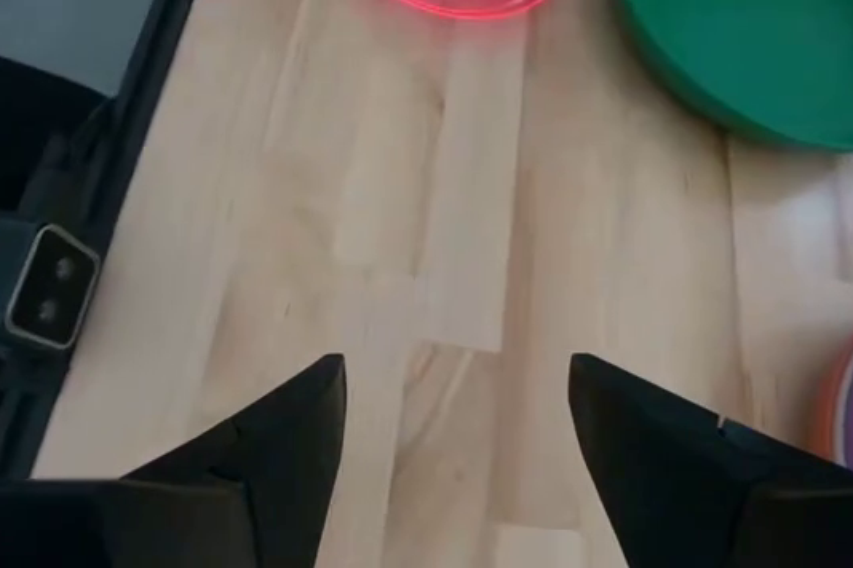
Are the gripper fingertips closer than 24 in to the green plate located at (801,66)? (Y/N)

Y.

